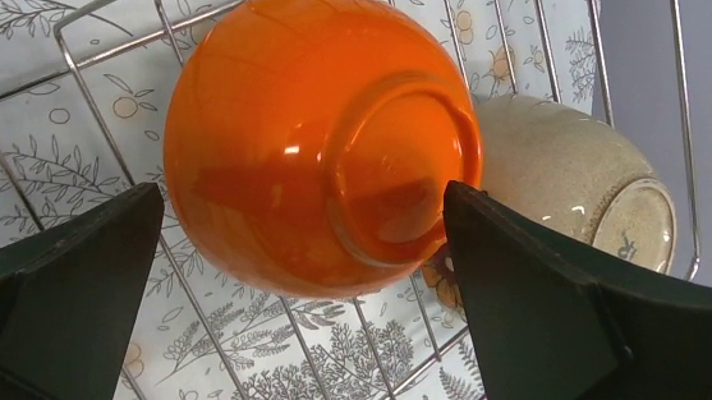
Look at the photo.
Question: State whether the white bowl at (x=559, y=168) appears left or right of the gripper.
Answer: right

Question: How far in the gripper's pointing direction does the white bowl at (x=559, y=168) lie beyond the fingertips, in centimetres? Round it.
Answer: 3 cm

